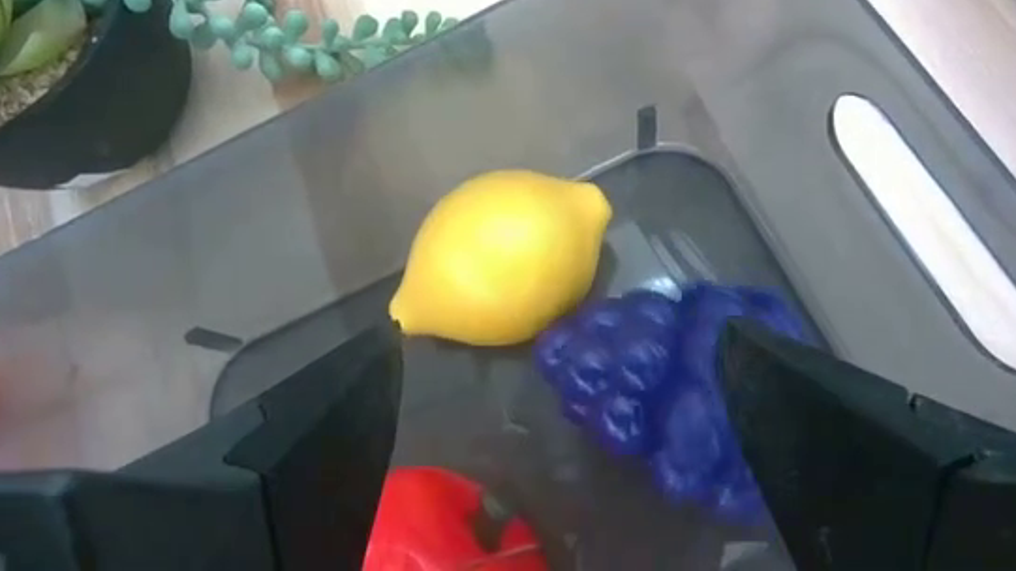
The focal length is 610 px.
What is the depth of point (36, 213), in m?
0.23
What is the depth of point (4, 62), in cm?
16.3
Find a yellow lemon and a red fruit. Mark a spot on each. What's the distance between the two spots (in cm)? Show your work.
Yellow lemon: at (502, 258), depth ~ 14.2 cm
Red fruit: at (436, 524), depth ~ 12.4 cm
Offset in the image plane ~ 5.5 cm
Depth offset = 14.2 - 12.4 = 1.8 cm
Straight-line distance = sqrt(offset in the image plane**2 + depth offset**2) = sqrt(5.5**2 + 1.8**2) = 5.8 cm
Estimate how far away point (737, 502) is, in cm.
11.9
